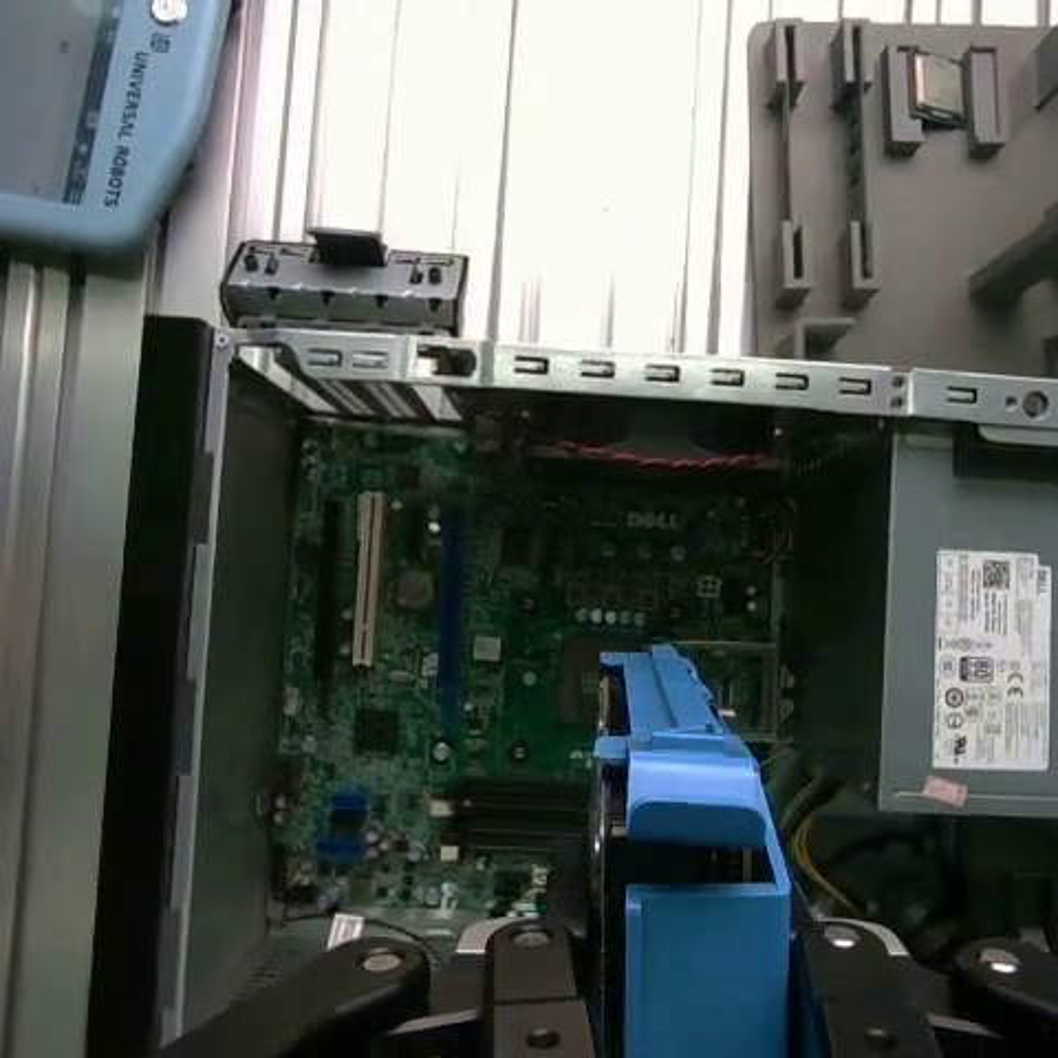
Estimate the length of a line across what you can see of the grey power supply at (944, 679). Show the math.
Actual span ~ 12.9 cm
Endpoints: (939, 810), (954, 449)
Span in the image = sqrt((954 - 939)**2 + (810 - 449)**2) = 361 px
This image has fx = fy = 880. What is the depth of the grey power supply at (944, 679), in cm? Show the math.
Distance = focal length * actual span / span in the image = 880 * 12.9 / 361 = 31.4 cm
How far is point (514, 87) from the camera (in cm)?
47.0
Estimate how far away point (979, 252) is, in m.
0.471
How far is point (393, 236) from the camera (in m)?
0.463
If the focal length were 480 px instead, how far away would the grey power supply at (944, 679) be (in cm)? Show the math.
Distance = focal length * actual span / span in the image = 480 * 12.9 / 361 = 17.2 cm
